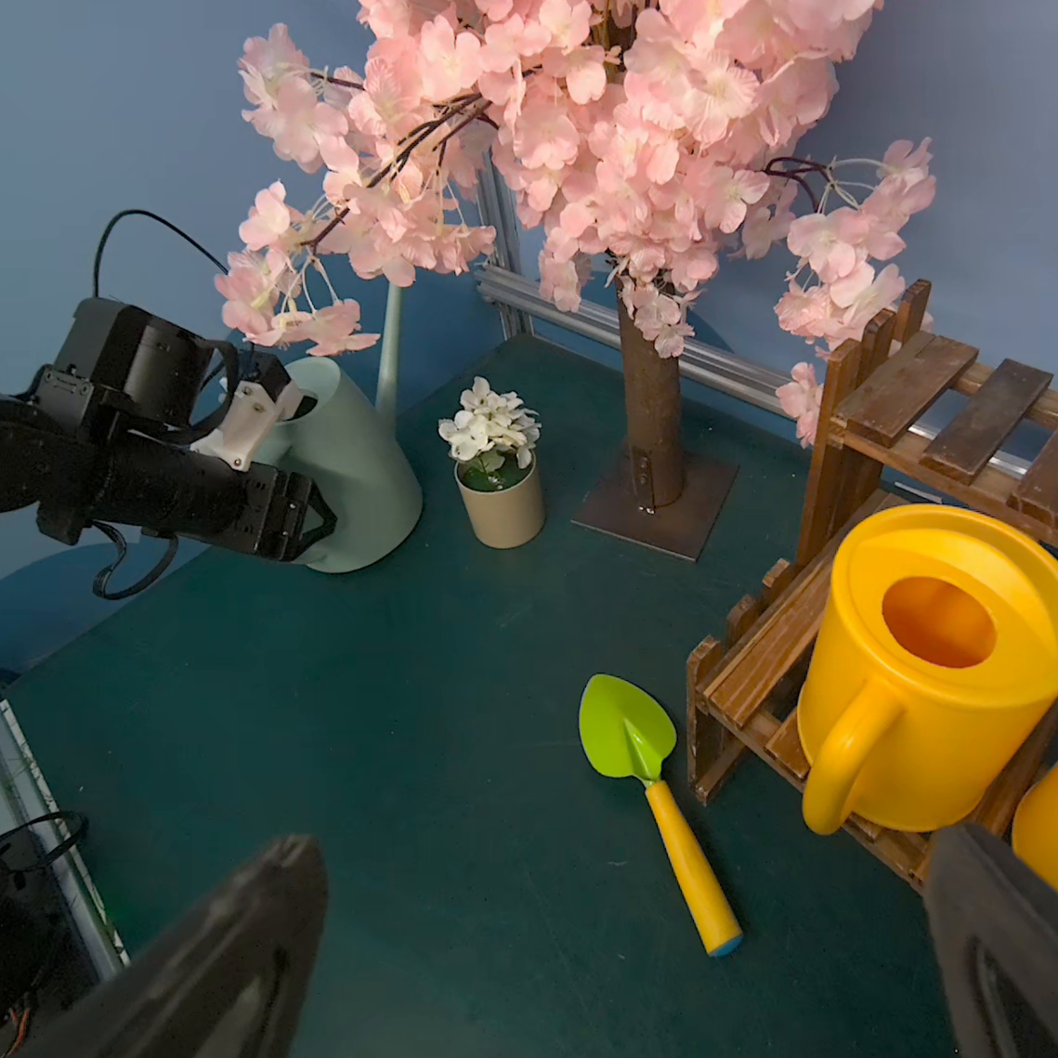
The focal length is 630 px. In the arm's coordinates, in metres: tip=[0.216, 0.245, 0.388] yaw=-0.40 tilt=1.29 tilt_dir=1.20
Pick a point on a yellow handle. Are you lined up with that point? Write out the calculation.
Yellow handle: at (715, 922)
Going straight down, the gripper lands: below the image
Error right in the image ~ 0.043 m
Error up in the image ~ 0.099 m
Image right, in the arm's axes = (cos(yaw), sin(yaw)) = (cos(-0.40), sin(-0.40)) = (0.921, -0.389)
Image up, in the arm's axes = (-sin(yaw), cos(yaw)) = (0.389, 0.921)
Move = error right * image right + error up * image up = 0.043 * (0.921, -0.389) + 0.099 * (0.389, 0.921) = (0.078, 0.074) m
Goal = tip + move = (0.216, 0.245) + (0.078, 0.074) = (0.294, 0.319) m
Length of the move = sqrt(0.078**2 + 0.074**2) = 0.108 m
Lined up (within 0.02 m)? 0.108 >= 0.02, so no
